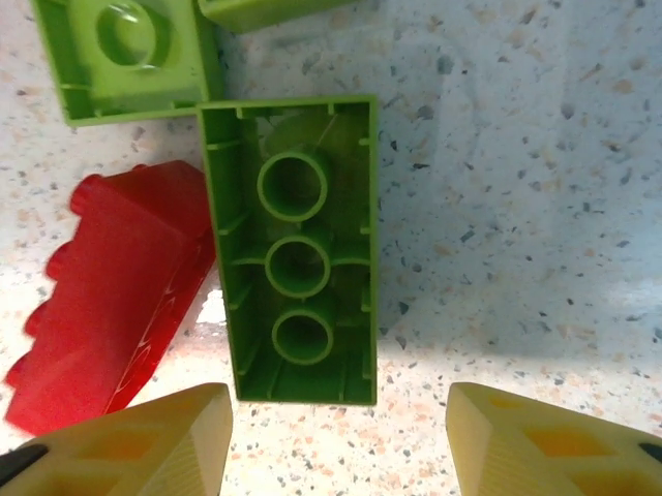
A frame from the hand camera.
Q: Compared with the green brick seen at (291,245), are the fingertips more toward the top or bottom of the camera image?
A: bottom
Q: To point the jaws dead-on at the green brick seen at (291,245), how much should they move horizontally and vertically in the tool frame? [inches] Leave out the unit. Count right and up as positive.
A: [-0.4, 1.4]
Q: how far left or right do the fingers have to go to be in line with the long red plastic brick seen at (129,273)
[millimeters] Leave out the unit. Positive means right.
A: -39
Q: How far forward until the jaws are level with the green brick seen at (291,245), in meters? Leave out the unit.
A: 0.011
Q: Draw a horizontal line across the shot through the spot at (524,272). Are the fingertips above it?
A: no
